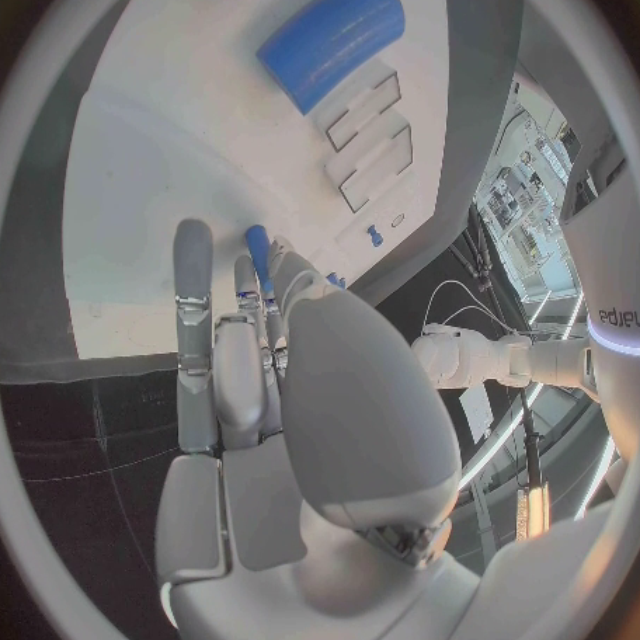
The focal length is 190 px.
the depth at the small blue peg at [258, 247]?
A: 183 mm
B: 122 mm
B
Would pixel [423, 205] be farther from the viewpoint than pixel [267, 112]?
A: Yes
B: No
A
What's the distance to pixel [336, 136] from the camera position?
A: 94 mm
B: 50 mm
A
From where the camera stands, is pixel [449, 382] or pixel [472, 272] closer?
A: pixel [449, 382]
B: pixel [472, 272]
A
